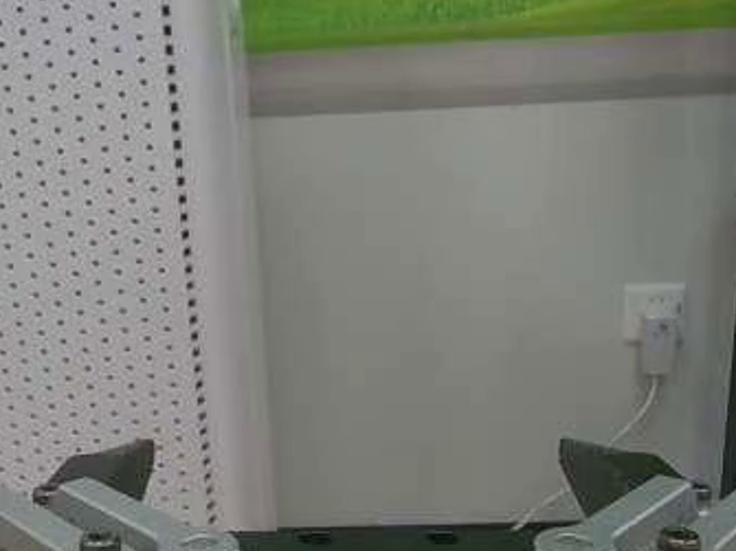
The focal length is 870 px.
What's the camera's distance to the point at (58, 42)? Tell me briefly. Roughly 24.3 inches.
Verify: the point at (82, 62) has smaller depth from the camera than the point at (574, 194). Yes
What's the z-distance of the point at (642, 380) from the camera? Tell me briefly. Looks like 50.3 inches.
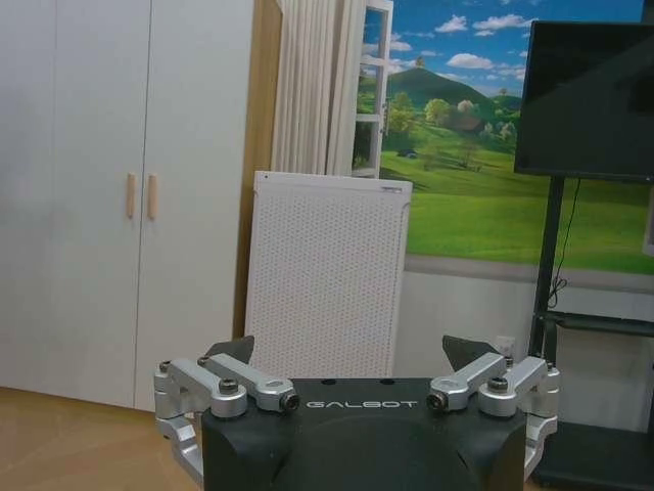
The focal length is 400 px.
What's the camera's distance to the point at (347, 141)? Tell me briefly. Roughly 70.4 inches.
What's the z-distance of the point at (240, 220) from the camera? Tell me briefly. Looks like 59.1 inches.
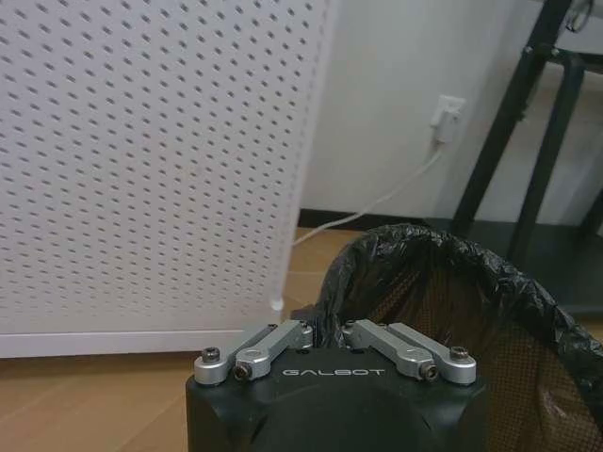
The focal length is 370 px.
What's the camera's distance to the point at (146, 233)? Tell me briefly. Roughly 18.1 inches.
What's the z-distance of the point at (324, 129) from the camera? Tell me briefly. Looks like 38.9 inches.
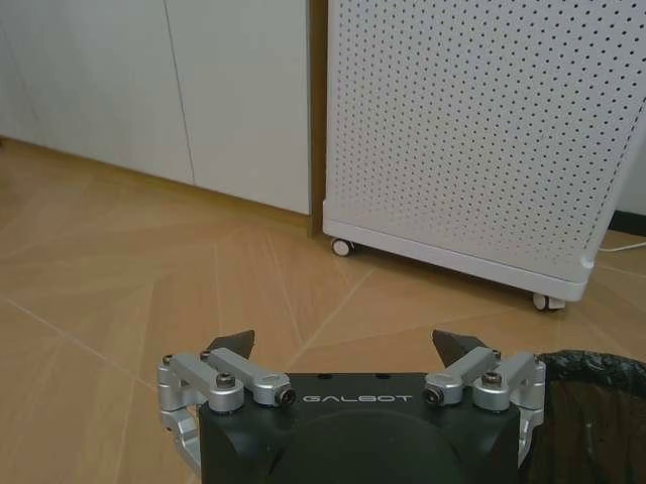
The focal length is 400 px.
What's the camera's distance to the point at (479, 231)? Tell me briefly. Roughly 30.6 inches.
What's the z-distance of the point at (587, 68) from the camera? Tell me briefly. Looks like 23.0 inches.
